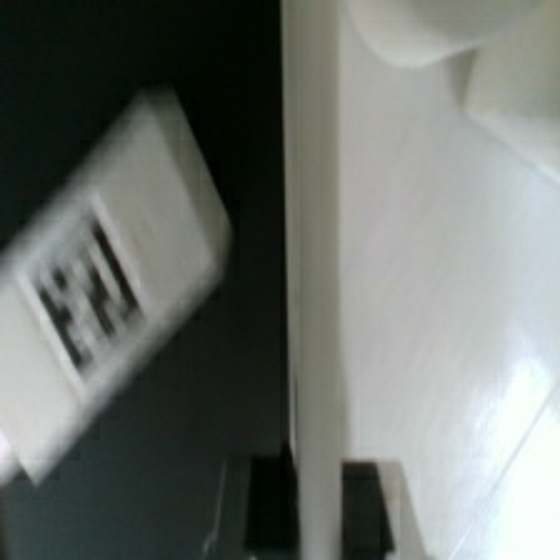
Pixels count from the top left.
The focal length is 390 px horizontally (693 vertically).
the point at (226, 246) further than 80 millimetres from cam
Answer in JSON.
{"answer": true}

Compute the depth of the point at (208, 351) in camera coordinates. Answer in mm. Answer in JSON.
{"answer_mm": 135}

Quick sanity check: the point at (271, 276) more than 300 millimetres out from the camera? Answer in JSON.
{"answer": false}

